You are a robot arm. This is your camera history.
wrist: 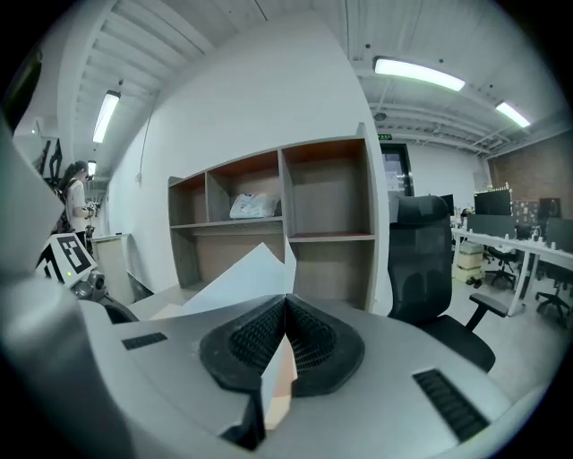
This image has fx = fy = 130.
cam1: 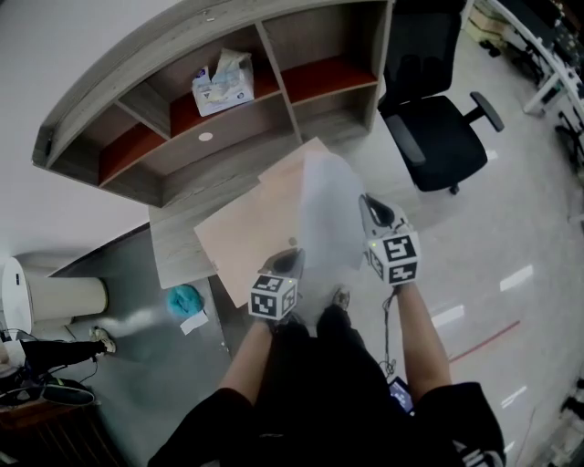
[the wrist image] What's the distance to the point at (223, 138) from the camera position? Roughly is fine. 57 centimetres
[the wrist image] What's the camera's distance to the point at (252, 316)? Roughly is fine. 7 centimetres
